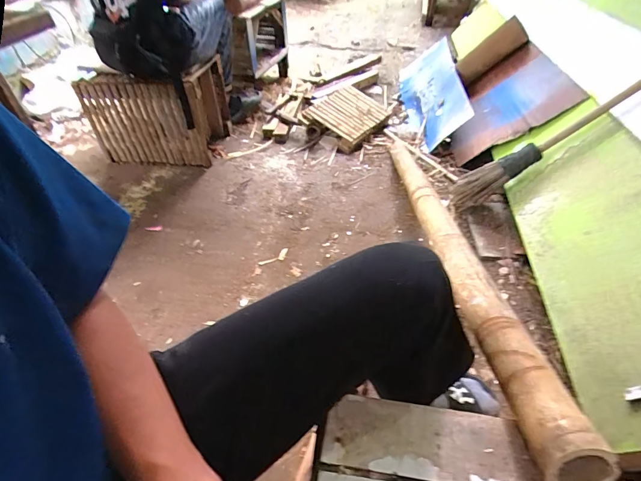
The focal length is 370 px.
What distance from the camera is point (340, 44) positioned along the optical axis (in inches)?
90.66

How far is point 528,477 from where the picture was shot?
411mm

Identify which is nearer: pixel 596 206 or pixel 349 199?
pixel 596 206

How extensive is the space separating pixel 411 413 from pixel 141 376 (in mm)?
316

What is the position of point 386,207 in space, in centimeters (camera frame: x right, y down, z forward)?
(23.0, -11.5, 127.6)

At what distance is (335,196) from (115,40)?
84.7cm

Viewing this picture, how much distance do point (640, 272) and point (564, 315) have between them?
167mm

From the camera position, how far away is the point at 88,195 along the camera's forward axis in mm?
331

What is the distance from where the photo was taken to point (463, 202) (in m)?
1.241

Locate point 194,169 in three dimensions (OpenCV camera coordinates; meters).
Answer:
(-0.513, -0.288, 1.487)

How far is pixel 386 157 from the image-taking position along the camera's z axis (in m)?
1.470

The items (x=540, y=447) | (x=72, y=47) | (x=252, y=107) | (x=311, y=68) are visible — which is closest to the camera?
(x=540, y=447)

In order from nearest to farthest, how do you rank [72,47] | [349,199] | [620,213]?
1. [620,213]
2. [349,199]
3. [72,47]

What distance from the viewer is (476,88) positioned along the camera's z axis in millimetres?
1729

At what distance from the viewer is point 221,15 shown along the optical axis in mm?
1326

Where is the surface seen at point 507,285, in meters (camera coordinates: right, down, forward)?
(0.526, 0.126, 1.029)

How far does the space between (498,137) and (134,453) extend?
4.550 feet

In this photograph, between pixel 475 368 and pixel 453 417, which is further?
pixel 475 368

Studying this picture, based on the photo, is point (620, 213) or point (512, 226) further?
point (512, 226)

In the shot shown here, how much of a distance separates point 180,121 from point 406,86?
45.03 inches

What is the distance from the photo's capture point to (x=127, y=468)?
0.981ft

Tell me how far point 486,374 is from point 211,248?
84.7 centimetres

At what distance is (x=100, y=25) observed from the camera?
3.634 ft
